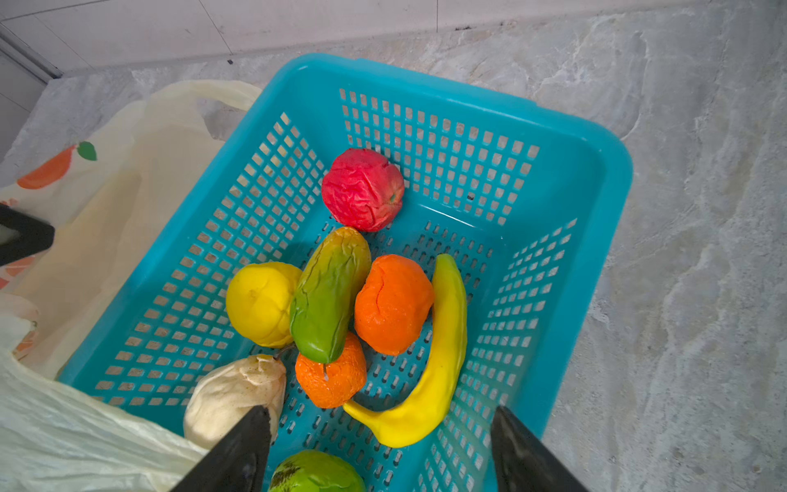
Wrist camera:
Which side of the large orange at [394, 304], left or right from the camera's view, can a gripper come in from sideways with no risk of bumping the yellow lemon-like fruit at [259, 302]?
(A) left
(B) right
Answer: (B) right
If the yellow lemon-like fruit at [259, 302] tows the banana at [443, 349] behind it, which way is the pair heading in the image, right or left?
(A) left
(B) right
Answer: (A) left
After releasing the whitish fruit at [232, 392], which way in the camera image should the wrist move to get to the wrinkled red fruit at [362, 190], left or right?
(A) right
(B) left
Answer: (A) right
If the two objects switched spots, which would shift left in the camera's view, the banana at [443, 349] or the whitish fruit at [232, 392]?
(A) the whitish fruit
(B) the banana
Answer: (B) the banana
